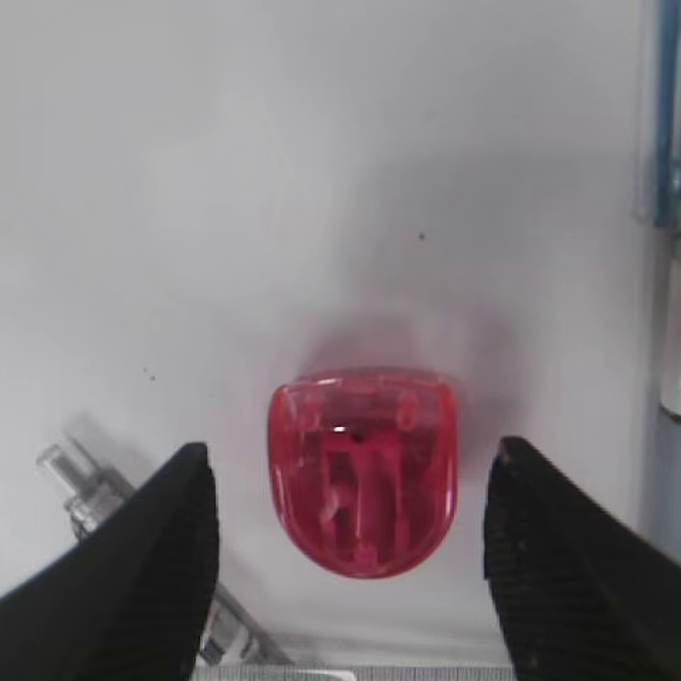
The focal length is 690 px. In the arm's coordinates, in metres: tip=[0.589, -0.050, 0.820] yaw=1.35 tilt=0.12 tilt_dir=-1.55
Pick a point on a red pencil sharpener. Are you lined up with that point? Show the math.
Red pencil sharpener: at (361, 439)
Where the gripper would land: (352, 424)
Error right in the picture ≈ 0.002 m
Error up in the picture ≈ -0.003 m
Picture right, in the arm's axes = (cos(yaw), sin(yaw)) = (cos(1.35), sin(1.35)) = (0.219, 0.976)
Picture up, in the arm's axes = (-sin(yaw), cos(yaw)) = (-0.976, 0.219)
Move = error right × picture right + error up × picture up = 0.002 × (0.219, 0.976) + (-0.003) × (-0.976, 0.219) = (0.003, 0.001) m
Target = tip + move = (0.589, -0.050) + (0.003, 0.001) = (0.592, -0.049) m
Length of the move = √(0.003² + 0.001²) = 0.003 m
Lined up (within 0.02 m)? 0.003 < 0.02, so yes
